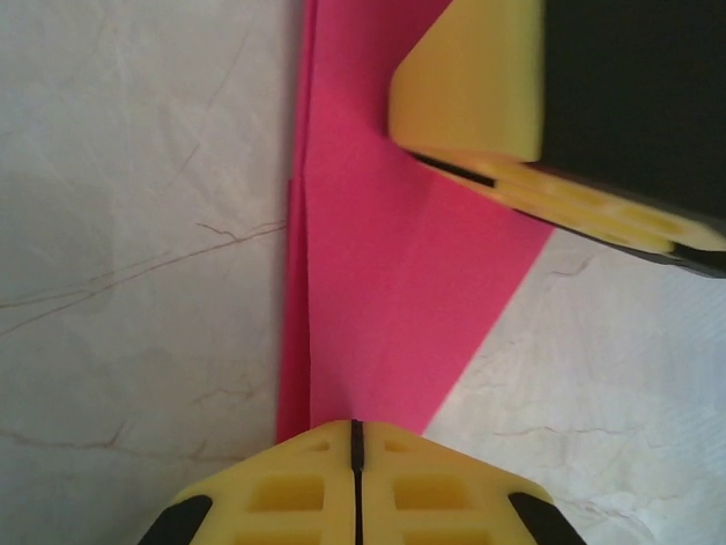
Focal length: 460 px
What's the z-distance of the surface at 332,478 from the camera?
A) 3.6 centimetres
B) 6.7 centimetres
B
Give me the range from the camera to the surface at 490,344.
A) 3.5 centimetres
B) 13.0 centimetres
C) 6.7 centimetres
B
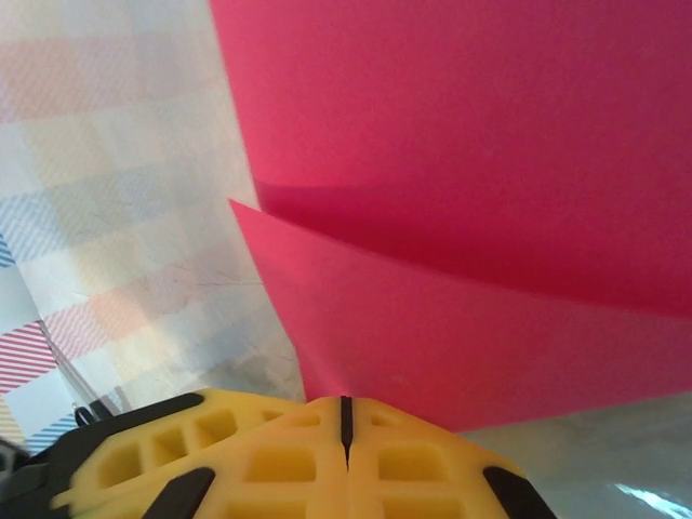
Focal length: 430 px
What's the z-distance of the surface at 501,227 from the camera?
A) 1.7 centimetres
B) 6.2 centimetres
C) 0.9 centimetres
D) 3.2 centimetres
B
Give me the range from the camera to the surface at 51,136.
A) 20.7 centimetres
B) 10.6 centimetres
C) 5.5 centimetres
D) 40.2 centimetres
A
